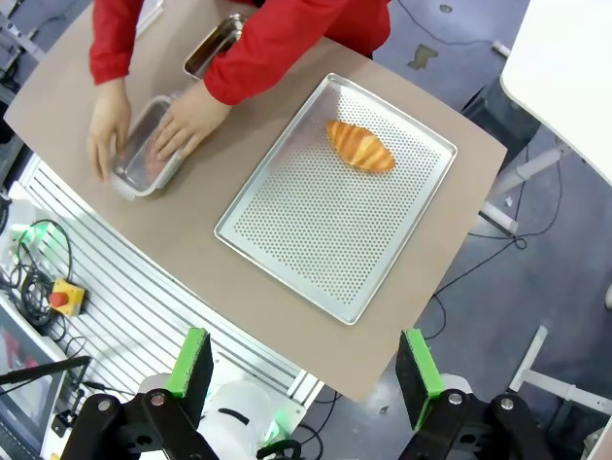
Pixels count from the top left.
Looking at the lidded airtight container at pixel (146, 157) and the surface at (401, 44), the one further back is the surface at (401, 44).
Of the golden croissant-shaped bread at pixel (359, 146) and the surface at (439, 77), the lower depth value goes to the golden croissant-shaped bread at pixel (359, 146).
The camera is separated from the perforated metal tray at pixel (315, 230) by 64 cm.
